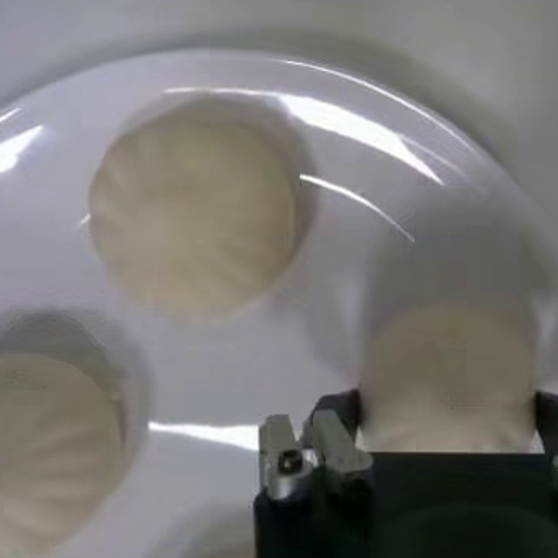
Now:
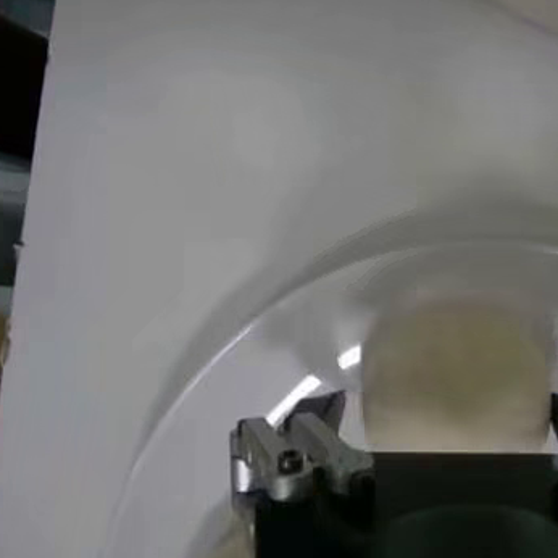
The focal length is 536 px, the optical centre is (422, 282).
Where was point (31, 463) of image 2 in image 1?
out of view
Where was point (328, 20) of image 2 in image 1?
out of view
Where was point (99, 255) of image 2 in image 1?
out of view
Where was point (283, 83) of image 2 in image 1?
out of view
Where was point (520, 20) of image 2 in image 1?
out of view
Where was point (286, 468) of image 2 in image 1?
on the gripper
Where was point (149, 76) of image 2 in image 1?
out of view
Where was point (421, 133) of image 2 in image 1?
out of view
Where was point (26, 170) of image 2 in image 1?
out of view
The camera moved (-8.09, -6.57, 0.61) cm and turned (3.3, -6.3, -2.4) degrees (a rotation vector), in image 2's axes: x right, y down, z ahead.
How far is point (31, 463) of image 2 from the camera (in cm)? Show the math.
In image 1: out of view, so can't triangulate
Depth ≈ 24.7 cm
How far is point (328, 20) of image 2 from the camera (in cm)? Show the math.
In image 1: out of view, so can't triangulate
Depth ≈ 26.1 cm
